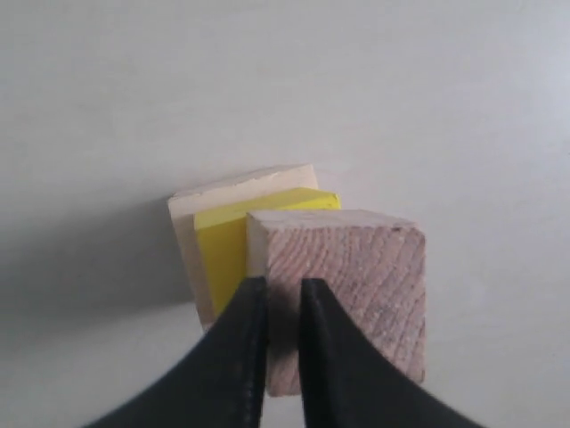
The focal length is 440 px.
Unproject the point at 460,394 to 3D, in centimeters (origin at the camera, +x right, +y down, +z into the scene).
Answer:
(13.7, 15.5, 34.3)

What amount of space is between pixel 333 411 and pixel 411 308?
0.068 meters

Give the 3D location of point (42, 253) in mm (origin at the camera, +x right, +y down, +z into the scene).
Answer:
(-157, 39, 288)

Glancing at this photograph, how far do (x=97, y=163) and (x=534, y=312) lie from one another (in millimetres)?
342

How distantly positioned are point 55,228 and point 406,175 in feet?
0.799

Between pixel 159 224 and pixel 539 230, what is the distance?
284 millimetres

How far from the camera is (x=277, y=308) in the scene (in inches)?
4.73

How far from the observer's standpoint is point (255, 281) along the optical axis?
112 mm

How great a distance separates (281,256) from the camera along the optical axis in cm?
11.8

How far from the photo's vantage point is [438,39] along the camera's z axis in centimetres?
31.7

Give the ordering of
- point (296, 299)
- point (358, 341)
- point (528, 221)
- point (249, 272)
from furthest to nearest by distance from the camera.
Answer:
1. point (528, 221)
2. point (249, 272)
3. point (296, 299)
4. point (358, 341)

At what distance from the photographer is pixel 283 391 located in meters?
0.121

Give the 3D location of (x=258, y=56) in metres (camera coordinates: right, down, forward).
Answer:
(-0.017, -0.093, 0.299)

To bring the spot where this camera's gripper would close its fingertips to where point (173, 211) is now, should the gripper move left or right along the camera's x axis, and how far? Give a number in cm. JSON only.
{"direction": "left", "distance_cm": 5.7}

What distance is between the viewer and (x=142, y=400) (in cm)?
6.4

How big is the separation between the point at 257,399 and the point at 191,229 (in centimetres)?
13.5

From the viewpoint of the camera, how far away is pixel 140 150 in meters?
0.292

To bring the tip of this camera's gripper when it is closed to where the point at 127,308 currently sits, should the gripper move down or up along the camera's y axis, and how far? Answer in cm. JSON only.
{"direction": "down", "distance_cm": 4.6}

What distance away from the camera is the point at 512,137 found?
0.331 m

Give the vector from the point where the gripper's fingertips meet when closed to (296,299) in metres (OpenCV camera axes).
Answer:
(0.002, -0.003, 0.001)

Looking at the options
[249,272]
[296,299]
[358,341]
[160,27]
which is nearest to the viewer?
[358,341]

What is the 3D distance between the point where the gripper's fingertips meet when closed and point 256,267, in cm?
2.5

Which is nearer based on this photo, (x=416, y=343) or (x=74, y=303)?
(x=416, y=343)

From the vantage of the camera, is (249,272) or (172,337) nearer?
(249,272)

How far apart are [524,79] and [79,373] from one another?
37.8 cm

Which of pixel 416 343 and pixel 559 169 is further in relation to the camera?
pixel 559 169

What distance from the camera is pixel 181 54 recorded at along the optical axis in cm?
29.1
